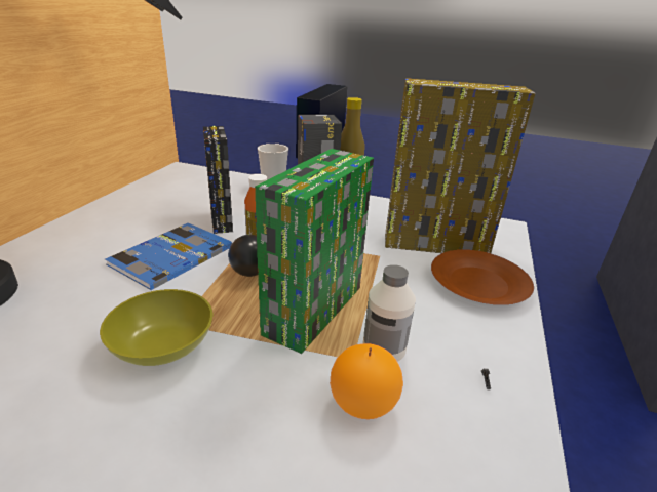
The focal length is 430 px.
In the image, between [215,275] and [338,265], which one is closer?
[338,265]

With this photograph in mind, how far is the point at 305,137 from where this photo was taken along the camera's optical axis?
819 millimetres

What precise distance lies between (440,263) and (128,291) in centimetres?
51.1

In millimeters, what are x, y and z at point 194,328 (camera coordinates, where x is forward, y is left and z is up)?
(580, 180, -111)

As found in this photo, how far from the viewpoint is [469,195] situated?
0.75 meters

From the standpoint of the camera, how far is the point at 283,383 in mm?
517

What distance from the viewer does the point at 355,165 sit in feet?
1.82

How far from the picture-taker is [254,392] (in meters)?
0.51

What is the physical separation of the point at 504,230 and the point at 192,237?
2.079 feet

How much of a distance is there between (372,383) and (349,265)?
216mm

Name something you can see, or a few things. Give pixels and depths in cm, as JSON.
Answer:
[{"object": "box", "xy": [219, 178], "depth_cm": 78.1}, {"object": "bottle", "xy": [390, 312], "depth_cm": 51.5}, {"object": "bowl", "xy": [156, 326], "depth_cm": 58.7}]

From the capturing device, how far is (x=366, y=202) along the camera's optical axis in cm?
61.4

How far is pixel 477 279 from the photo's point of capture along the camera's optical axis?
28.81 inches

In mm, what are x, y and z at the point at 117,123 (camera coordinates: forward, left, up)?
(952, 466, 271)

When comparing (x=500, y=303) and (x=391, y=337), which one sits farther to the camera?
(x=500, y=303)

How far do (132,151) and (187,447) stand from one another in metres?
0.78

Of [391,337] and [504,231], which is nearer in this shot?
[391,337]

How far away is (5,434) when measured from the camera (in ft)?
1.45
